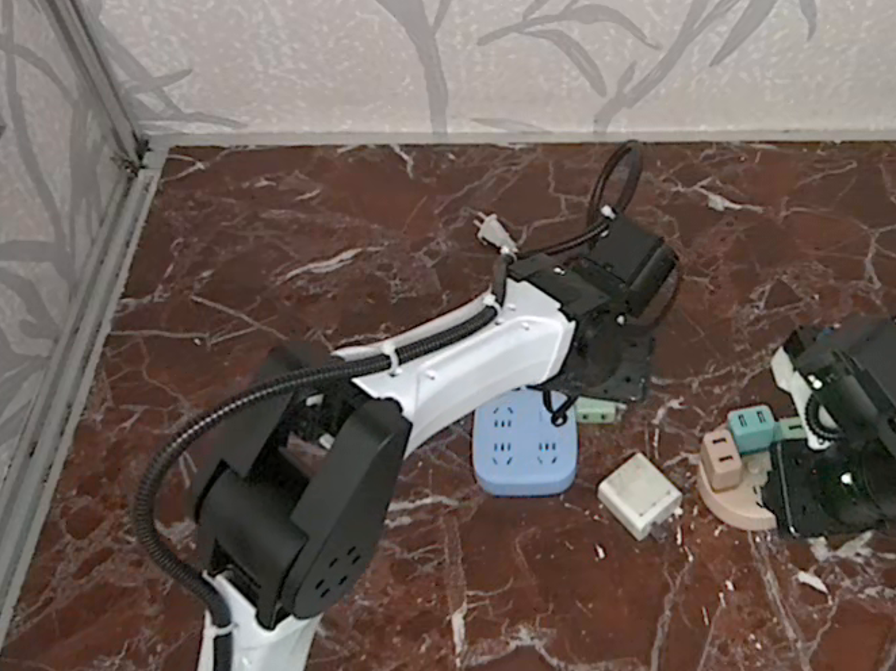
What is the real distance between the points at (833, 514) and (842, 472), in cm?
3.9
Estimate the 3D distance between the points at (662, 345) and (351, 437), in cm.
58.1
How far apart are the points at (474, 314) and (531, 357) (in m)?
0.05
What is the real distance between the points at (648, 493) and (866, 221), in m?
0.45
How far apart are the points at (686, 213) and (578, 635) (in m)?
0.50
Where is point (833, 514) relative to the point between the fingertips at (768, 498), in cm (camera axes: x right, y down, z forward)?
2.3, -1.7, -10.3
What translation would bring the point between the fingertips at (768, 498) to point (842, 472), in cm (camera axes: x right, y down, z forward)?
2.4, -5.0, -12.3
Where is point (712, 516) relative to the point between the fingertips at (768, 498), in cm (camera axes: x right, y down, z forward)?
-2.2, 5.5, 14.5
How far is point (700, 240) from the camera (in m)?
1.15
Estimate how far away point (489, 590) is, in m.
0.88
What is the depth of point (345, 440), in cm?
51.9
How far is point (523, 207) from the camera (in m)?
1.18
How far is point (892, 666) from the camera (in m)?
0.84
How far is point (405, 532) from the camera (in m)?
0.92
